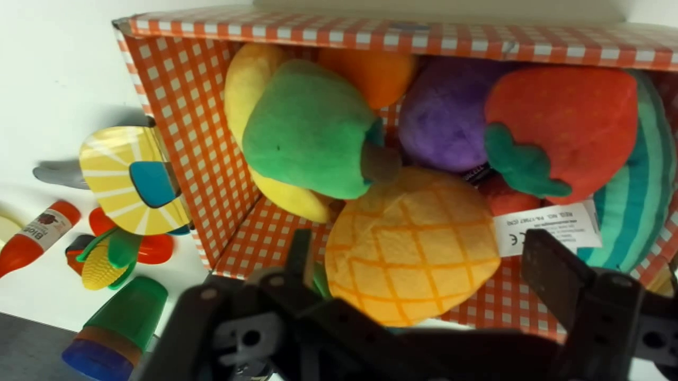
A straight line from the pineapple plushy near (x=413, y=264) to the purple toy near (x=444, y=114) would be 7.7 cm long.
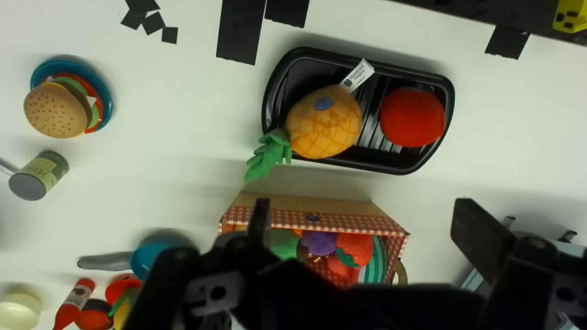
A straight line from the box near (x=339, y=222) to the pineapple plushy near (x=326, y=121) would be 15.3 cm long.
